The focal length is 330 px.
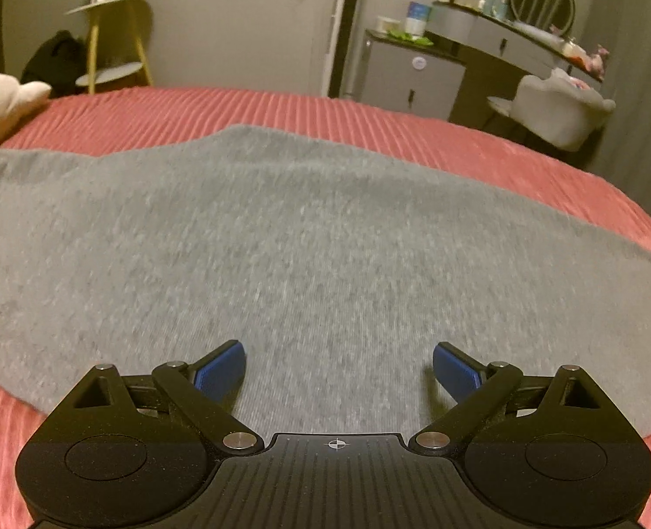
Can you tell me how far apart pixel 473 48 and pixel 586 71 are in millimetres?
700

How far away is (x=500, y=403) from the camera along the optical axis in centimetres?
7.2

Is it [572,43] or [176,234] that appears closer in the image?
[176,234]

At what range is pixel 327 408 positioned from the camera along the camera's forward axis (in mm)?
132

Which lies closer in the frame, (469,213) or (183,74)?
(469,213)

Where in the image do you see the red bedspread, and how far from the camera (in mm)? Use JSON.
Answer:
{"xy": [290, 108], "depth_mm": 389}

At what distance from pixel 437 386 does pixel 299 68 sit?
177.1 cm

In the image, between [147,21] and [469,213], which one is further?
[147,21]

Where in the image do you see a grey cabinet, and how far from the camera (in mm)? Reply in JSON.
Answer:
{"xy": [409, 78], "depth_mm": 1145}

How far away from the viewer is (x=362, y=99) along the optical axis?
1218 mm

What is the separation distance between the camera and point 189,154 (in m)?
0.215

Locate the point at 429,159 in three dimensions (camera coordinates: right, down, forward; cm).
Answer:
(11.7, -11.9, 34.7)

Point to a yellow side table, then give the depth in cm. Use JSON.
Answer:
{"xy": [112, 43], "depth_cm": 119.9}

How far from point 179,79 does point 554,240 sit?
1.898 m

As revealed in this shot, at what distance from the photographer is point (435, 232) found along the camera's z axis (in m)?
0.214

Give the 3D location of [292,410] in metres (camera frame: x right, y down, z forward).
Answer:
(-0.014, 0.061, 0.128)

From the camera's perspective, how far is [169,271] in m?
0.164

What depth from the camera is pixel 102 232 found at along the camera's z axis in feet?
0.568

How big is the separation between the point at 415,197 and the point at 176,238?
0.535 ft

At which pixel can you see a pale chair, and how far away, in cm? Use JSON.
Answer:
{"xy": [558, 104], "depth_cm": 94.4}

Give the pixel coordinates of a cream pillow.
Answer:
[6, 99]

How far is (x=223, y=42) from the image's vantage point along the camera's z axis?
1374 mm
